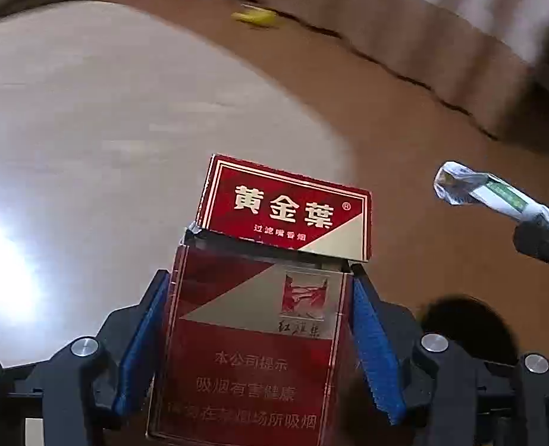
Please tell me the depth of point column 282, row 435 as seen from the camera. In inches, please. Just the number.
3.6
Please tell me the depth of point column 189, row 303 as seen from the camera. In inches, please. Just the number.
4.1
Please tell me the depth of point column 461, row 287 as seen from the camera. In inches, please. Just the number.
34.8
